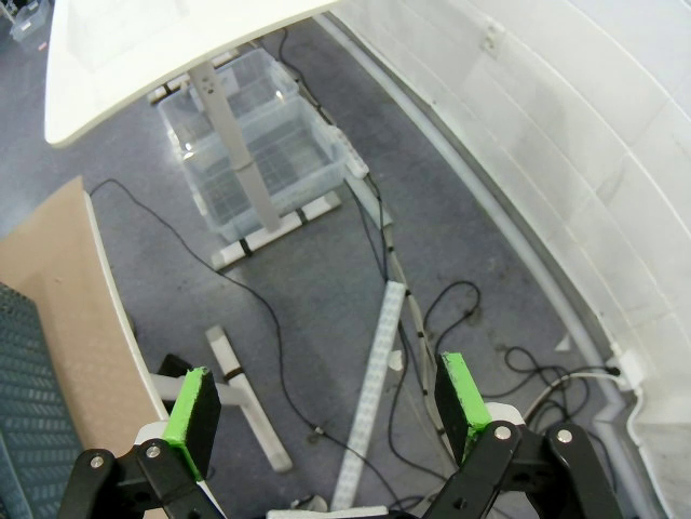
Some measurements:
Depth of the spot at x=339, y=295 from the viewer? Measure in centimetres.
128.9
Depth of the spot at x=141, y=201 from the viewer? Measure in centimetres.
146.8
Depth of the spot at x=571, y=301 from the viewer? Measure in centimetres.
118.5
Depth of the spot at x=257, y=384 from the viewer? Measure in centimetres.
120.8
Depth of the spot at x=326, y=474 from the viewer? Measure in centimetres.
109.9
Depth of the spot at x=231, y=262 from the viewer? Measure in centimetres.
133.2
